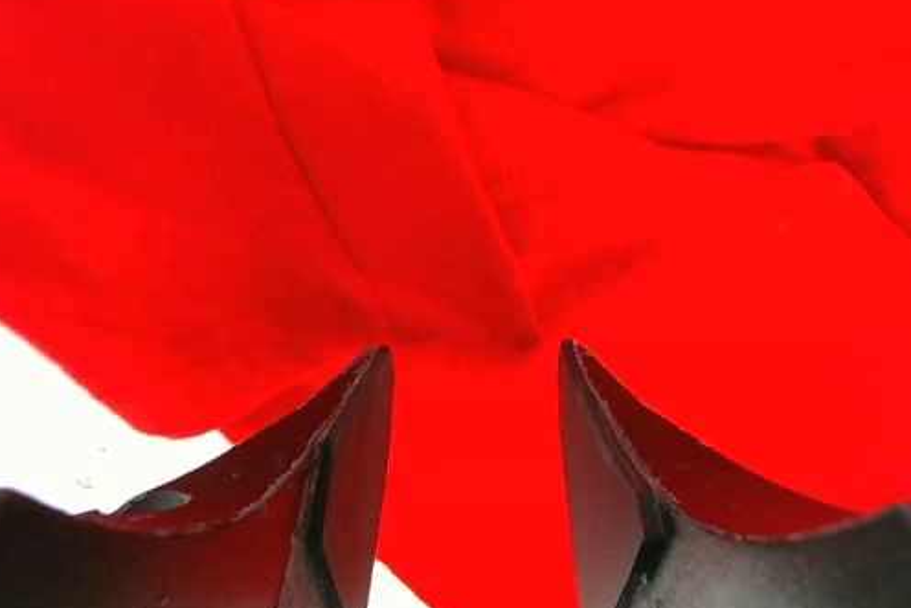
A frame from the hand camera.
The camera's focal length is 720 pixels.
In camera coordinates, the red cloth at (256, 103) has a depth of 12.6 centimetres.
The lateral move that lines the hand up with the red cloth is 3.8 centimetres left.
